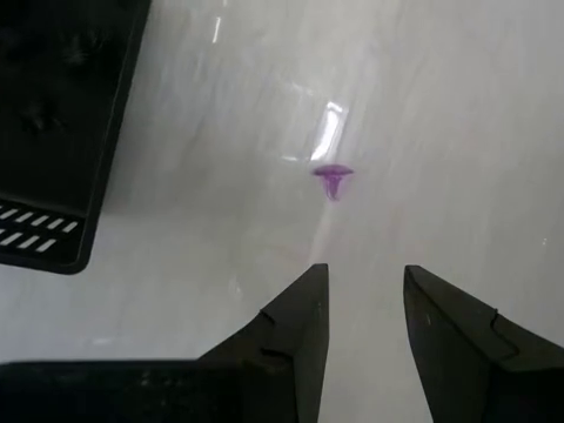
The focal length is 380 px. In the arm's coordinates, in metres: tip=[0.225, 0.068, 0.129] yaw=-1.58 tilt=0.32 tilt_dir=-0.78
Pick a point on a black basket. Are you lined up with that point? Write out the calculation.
Black basket: at (46, 52)
Where the gripper would land: (301, 220)
Gap right in the picture ~ -0.131 m
Gap up in the picture ~ 0.093 m
Picture right, in the arm's axes = (cos(yaw), sin(yaw)) = (cos(-1.58), sin(-1.58)) = (-0.009, -1.000)
Picture up, in the arm's axes = (-sin(yaw), cos(yaw)) = (1.000, -0.009)
Move = gap right * picture right + gap up * picture up = -0.131 * (-0.009, -1.000) + 0.093 * (1.000, -0.009) = (0.094, 0.130) m
Target = tip + move = (0.225, 0.068) + (0.094, 0.130) = (0.319, 0.198) m
Length of the move = sqrt(0.094**2 + 0.130**2) = 0.160 m
Lined up (within 0.02 m)? 0.160 >= 0.02, so no
